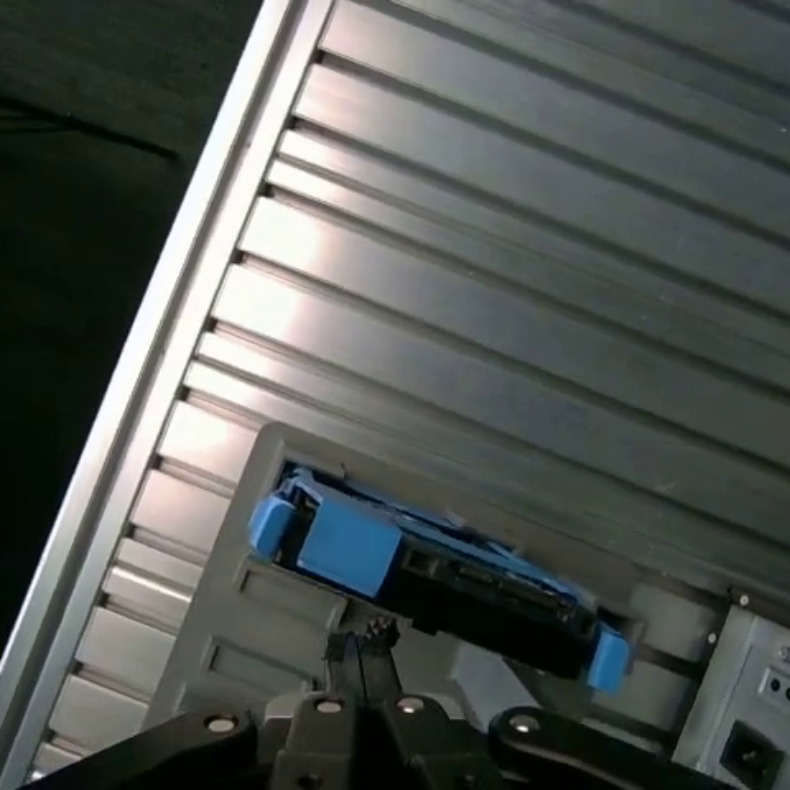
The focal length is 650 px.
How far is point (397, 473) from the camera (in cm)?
34.5
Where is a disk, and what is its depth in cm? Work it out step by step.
Position in the image: (435, 568)
Opposite edges: (268, 496), (629, 663)
Span in pixels = √((629 - 268)² + (663 - 496)²) = 398 px
True span ≈ 11.5 cm
Distance = focal length × true span / span in pixels = 650 × 11.5 / 398 = 18.8 cm
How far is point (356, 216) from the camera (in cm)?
35.2
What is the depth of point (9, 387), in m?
1.137
